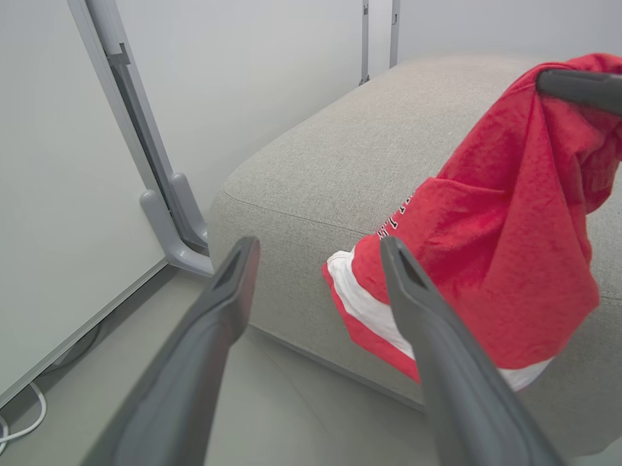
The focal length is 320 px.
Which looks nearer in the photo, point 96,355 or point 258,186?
point 258,186

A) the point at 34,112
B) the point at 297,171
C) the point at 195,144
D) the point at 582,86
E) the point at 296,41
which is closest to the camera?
the point at 582,86

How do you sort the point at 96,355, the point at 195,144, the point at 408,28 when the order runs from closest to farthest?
1. the point at 96,355
2. the point at 195,144
3. the point at 408,28

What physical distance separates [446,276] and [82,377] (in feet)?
2.351

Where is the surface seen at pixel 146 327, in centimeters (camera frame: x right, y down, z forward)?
(-35.2, 20.4, 70.1)

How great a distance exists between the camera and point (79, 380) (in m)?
0.616

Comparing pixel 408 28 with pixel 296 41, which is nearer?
pixel 296 41

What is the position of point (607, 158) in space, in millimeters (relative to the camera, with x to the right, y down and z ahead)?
(148, -37, 144)

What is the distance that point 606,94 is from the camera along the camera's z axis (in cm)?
12.4

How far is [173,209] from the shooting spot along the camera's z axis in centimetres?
75.0

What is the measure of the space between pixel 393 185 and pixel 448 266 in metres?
0.183

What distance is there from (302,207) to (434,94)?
0.381 m

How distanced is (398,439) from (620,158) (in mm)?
481

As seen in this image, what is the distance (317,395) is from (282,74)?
86.5 cm

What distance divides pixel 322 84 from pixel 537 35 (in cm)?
72.4

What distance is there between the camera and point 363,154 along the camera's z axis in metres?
0.418

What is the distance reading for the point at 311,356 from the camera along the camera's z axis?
52.2cm

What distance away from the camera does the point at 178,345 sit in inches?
2.72

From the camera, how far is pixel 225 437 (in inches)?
20.02

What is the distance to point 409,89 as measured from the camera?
24.35 inches

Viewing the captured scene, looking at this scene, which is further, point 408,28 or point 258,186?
point 408,28

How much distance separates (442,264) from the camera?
0.628 feet

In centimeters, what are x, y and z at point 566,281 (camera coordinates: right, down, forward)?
(13.3, 2.6, 15.5)
